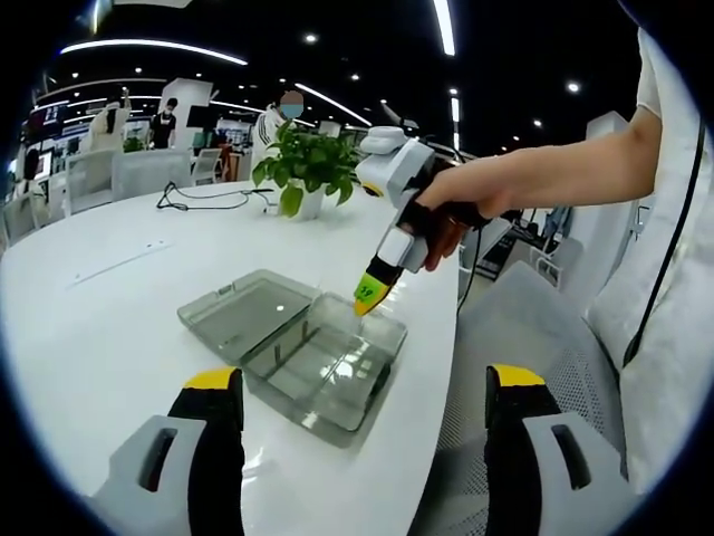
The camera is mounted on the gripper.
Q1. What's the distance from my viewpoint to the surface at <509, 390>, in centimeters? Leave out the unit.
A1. 7.5

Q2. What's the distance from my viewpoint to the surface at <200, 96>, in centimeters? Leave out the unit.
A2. 322.7

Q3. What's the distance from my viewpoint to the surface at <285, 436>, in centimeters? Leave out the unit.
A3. 16.0

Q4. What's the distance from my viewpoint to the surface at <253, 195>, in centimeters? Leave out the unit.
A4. 87.9

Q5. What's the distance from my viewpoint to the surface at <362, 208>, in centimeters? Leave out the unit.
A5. 110.1

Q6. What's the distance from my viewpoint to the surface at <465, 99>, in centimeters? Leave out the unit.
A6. 337.2

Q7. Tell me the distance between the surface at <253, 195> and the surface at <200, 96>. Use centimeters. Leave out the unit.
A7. 524.9

